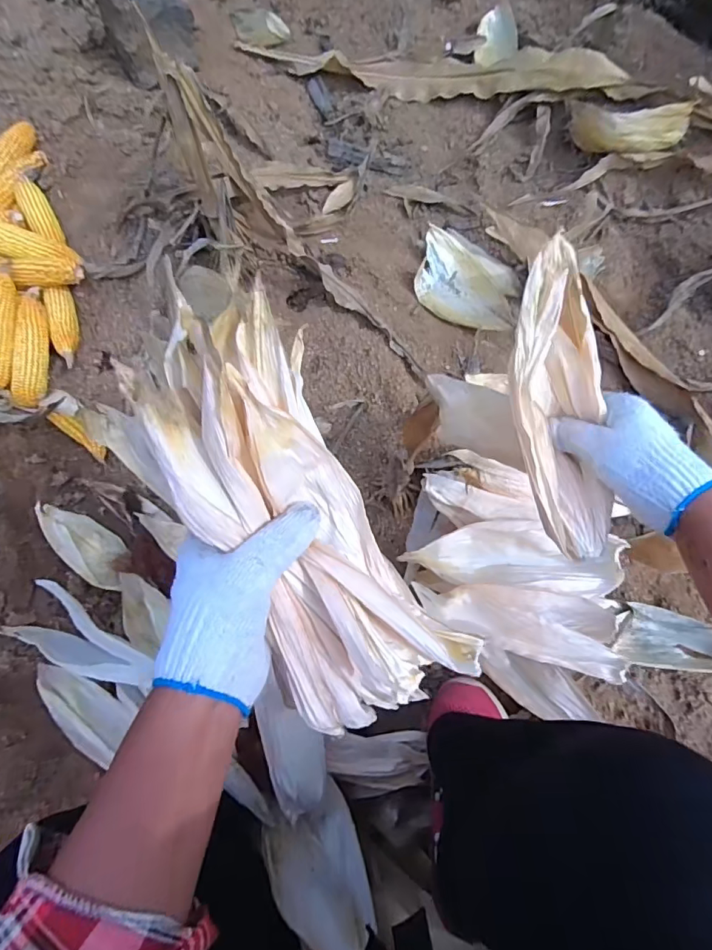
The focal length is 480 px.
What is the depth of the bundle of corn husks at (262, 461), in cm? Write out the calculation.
Opposite edges: (165, 259), (469, 675)
Physical size ≈ 29.4 cm
Size in pixels = √((469 − 165)² + (675 − 259)²) = 515 px
Depth = focal length × physical size / size in pixels = 480 × 29.4 / 515 = 27.4 cm
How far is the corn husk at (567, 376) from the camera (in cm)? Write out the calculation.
Opposite edges: (551, 237), (584, 559)
Physical size ≈ 25.2 cm
Size in pixels = √((584 − 551)² + (559 − 237)²) = 324 px
Depth = focal length × physical size / size in pixels = 480 × 25.2 / 324 = 37.3 cm
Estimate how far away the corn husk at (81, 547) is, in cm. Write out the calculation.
Opposite edges: (35, 513), (119, 572)
Physical size ≈ 15.2 cm
Size in pixels = √((119 − 35)² + (572 − 513)²) = 103 px
Depth = focal length × physical size / size in pixels = 480 × 15.2 / 103 = 70.8 cm
